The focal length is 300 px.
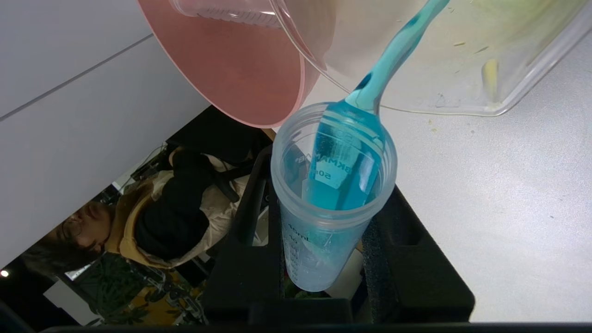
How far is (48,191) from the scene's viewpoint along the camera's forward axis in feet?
1.40

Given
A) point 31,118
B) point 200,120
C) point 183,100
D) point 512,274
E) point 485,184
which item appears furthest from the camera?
point 200,120

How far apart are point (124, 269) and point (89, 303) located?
10.88 inches

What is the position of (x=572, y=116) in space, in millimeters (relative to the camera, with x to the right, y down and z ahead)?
(147, -25, 156)

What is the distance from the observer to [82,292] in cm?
193.0

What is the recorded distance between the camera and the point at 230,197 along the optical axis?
0.96 metres

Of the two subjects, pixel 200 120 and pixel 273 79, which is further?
pixel 200 120

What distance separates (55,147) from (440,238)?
0.46 m

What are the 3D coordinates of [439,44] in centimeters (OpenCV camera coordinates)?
(8.7, -7.1, 17.5)

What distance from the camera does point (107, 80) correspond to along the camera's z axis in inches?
14.15

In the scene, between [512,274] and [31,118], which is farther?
[31,118]

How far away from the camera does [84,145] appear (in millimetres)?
417

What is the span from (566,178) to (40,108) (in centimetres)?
45.3

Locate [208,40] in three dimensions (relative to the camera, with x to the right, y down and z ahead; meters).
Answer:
(-0.069, -0.101, 0.241)

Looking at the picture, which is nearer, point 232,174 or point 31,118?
point 31,118

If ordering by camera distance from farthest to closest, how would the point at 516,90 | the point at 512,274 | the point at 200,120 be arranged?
1. the point at 200,120
2. the point at 512,274
3. the point at 516,90

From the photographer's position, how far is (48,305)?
1.75 m

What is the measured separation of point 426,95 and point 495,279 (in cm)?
28.6

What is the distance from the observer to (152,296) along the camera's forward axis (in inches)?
82.55

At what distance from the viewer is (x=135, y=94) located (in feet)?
1.41

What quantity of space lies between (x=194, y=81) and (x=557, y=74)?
232 mm

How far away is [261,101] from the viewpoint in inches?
9.08

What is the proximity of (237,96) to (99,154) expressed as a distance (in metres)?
0.35
